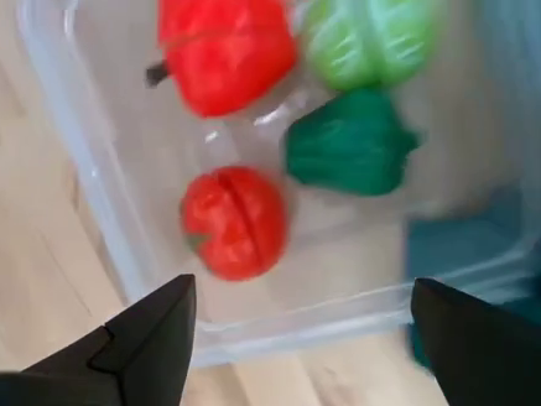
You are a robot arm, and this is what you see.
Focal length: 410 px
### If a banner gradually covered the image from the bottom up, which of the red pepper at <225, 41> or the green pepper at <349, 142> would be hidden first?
the green pepper

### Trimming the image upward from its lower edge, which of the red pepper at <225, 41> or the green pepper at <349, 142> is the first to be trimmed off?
the green pepper

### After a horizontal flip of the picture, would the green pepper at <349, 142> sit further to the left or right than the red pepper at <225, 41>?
left

